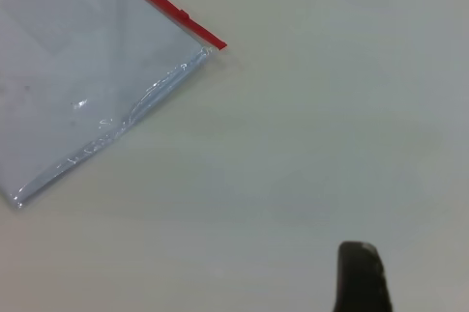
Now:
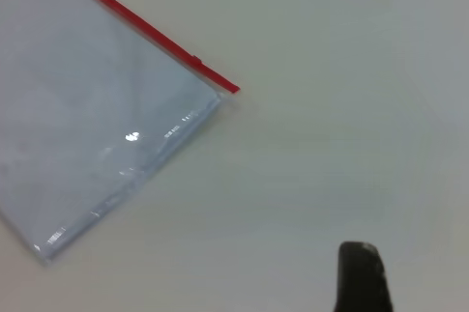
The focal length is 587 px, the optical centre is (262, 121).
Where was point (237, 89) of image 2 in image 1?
[224, 45]
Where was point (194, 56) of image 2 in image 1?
[182, 10]
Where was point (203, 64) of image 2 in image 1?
[190, 18]
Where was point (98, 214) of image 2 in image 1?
[74, 162]
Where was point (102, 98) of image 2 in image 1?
[85, 46]
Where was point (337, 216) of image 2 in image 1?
[318, 176]
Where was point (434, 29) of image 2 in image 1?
out of view
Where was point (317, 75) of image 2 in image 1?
[306, 36]
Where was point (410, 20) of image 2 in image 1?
out of view
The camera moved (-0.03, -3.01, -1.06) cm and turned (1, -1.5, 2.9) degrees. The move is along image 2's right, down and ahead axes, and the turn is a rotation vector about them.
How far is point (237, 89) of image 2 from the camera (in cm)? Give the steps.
Same point in image 1: (224, 45)
Lens distortion: small
Without the rotation = (224, 45) rotated by (-1, 1.5, -2.9) degrees = (236, 57)
Shift in y = 57 - 89 = -32 px
Pixels from centre = 57 - 121 = -64 px
Depth = (focal length * move down - pixels from centre * move ahead) / shift = (587 * (-3.01) - (-64) * (-1.06)) / (-32) = (-1766.87 - 67.84) / (-32) = -1834.71 / (-32) = 57.3 cm
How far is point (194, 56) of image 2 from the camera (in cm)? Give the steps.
Same point in image 1: (182, 10)
Lens distortion: small
Without the rotation = (182, 10) rotated by (-1, 1.5, -2.9) degrees = (193, 25)
Shift in y = 25 - 56 = -31 px
Pixels from centre = 25 - 121 = -96 px
Depth = (focal length * move down - pixels from centre * move ahead) / shift = (587 * (-3.01) - (-96) * (-1.06)) / (-31) = (-1766.87 - 101.76) / (-31) = -1868.63 / (-31) = 60.3 cm
